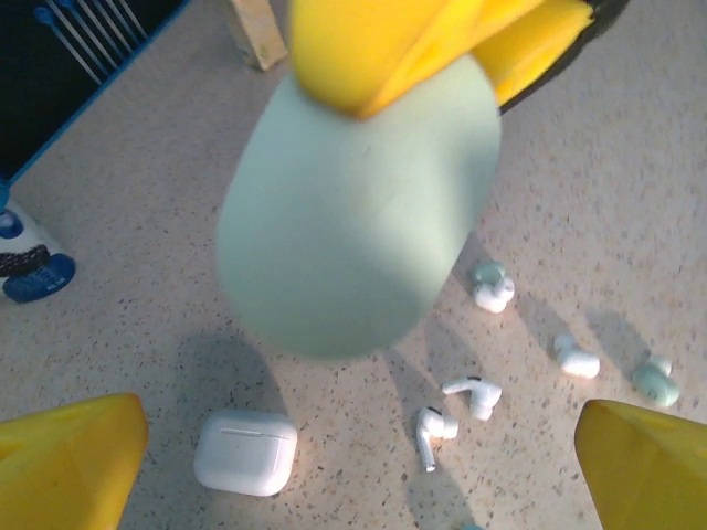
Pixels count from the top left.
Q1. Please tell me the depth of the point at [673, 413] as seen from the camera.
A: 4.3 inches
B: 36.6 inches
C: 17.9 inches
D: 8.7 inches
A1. D

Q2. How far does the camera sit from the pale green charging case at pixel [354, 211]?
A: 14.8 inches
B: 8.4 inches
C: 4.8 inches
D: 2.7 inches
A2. D

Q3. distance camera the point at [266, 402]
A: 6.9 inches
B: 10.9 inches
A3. B

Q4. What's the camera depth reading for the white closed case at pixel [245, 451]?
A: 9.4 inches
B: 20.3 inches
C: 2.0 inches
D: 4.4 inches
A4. A

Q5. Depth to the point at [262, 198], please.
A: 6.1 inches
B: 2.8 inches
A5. B

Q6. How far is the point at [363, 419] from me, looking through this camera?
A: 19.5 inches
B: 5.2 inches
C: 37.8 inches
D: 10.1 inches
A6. D

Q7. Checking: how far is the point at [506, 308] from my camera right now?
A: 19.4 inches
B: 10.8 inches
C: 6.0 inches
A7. B

